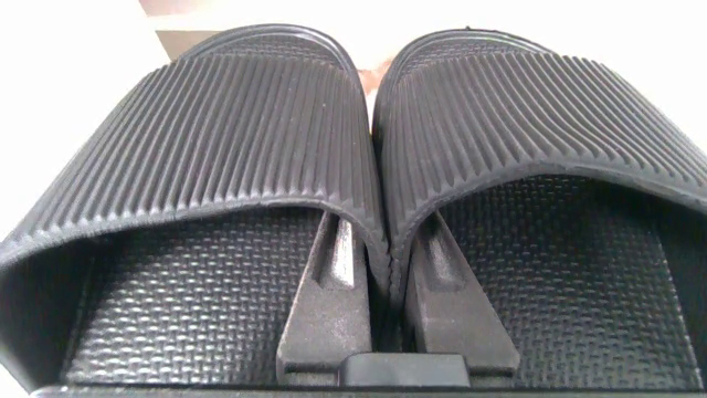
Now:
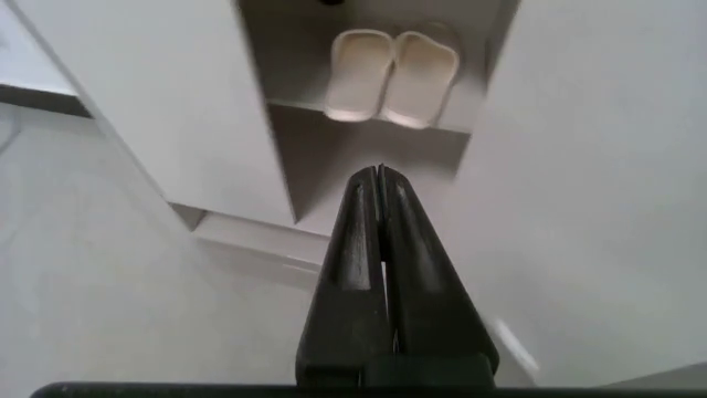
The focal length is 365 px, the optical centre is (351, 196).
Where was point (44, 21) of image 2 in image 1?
out of view
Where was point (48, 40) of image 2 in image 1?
out of view
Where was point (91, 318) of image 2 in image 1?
out of view
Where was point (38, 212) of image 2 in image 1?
out of view
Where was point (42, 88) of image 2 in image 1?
out of view
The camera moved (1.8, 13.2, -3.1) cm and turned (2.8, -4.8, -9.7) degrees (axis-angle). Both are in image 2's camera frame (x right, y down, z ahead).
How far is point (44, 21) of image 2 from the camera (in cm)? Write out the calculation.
Same point in image 1: out of view, so can't triangulate
Depth ≈ 42.5 cm
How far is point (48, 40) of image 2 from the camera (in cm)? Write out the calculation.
Same point in image 1: out of view, so can't triangulate
Depth ≈ 44.6 cm
